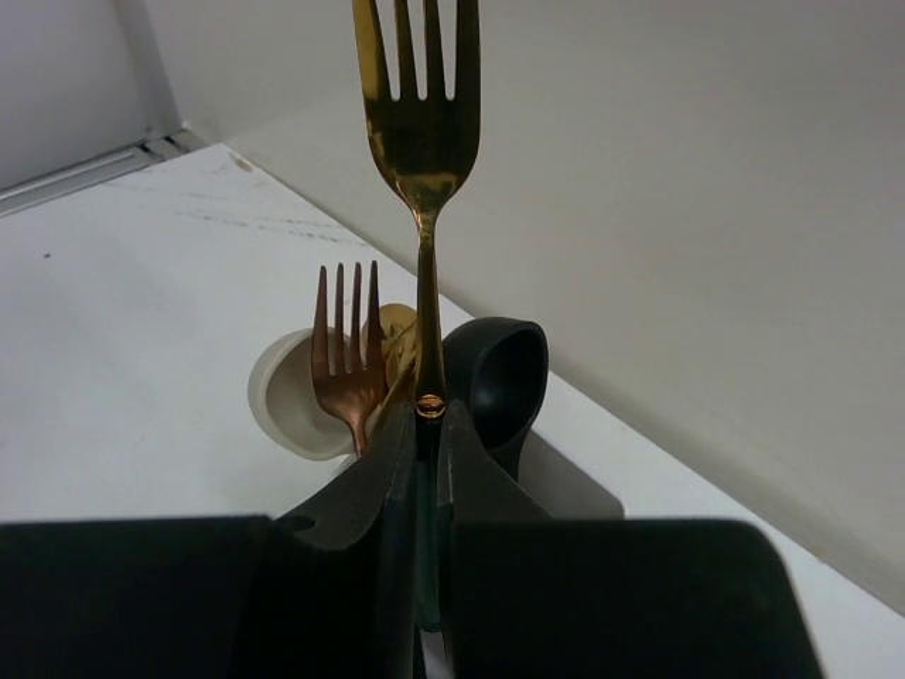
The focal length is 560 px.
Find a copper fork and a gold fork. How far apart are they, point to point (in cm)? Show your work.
Copper fork: pixel (349, 389), depth: about 20.2 cm
Gold fork: pixel (422, 140), depth: about 11.5 cm
Gap in the image plane: about 6.6 cm
Depth gap = 20.2 - 11.5 = 8.7 cm
Distance = sqrt(gap in the image plane^2 + depth gap^2) = sqrt(6.6^2 + 8.7^2) = 10.9 cm
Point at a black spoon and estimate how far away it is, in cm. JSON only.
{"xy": [495, 357], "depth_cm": 19.3}
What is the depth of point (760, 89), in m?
0.23
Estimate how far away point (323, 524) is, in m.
0.07
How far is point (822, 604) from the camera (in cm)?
30.6
